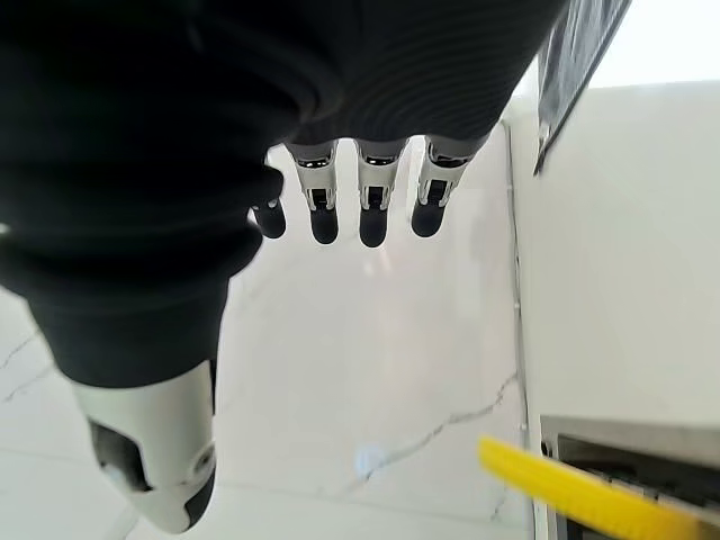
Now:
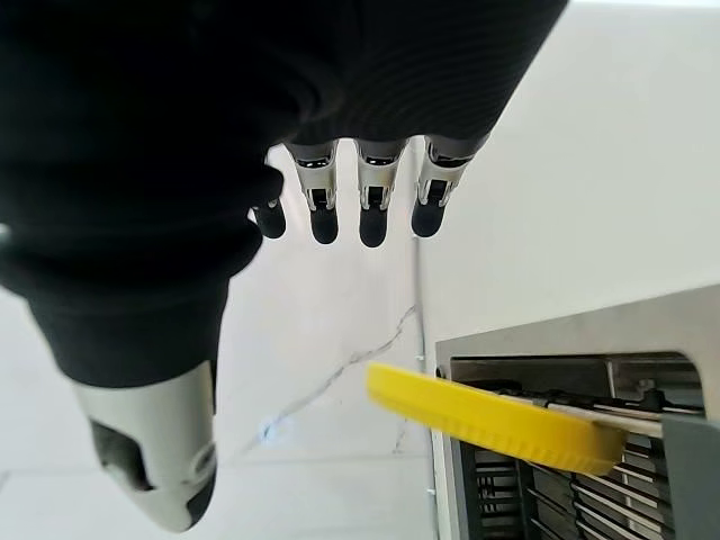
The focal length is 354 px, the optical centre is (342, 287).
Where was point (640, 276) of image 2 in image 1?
out of view
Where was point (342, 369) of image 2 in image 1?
[441, 426]
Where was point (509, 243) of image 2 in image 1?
[621, 324]
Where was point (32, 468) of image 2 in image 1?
hidden
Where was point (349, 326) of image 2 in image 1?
[449, 385]
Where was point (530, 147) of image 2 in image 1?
[641, 240]
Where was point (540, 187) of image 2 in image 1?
[652, 279]
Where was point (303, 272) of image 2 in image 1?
[407, 329]
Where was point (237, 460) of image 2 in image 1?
[339, 500]
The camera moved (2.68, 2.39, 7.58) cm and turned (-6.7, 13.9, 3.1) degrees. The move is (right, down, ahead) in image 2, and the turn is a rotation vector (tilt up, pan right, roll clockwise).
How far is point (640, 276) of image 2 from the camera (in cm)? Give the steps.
Match in image 1: out of view, so can't triangulate
Estimated depth: about 20.0 cm
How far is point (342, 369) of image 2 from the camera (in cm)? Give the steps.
Match in image 1: (441, 426)
Lens distortion: small
With the camera's turn undone = (441, 426) rotated by (6.7, -13.9, -3.1) degrees = (356, 373)
Parallax in x = 356 - 342 = 14 px
Pixels from centre = 356 - 342 = 14 px
Depth = (focal length * move right - pixels from centre * move ahead) / parallax = (354 * 2.68 - 14 * 7.58) / 14 = (948.72 - 106.12) / 14 = 842.6 / 14 = 60.2 cm
